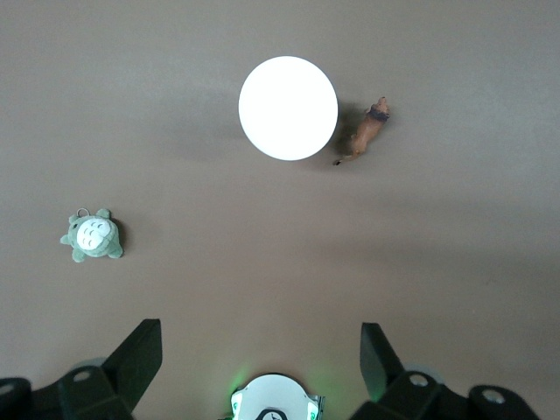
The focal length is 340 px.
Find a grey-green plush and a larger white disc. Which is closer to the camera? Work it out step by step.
Grey-green plush: at (93, 235), depth ≈ 61.3 cm
Larger white disc: at (287, 108), depth ≈ 38.6 cm
Depths: 38.6 < 61.3
Closer: larger white disc
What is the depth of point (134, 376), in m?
0.123
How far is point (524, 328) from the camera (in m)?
0.667
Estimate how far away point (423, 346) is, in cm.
68.9
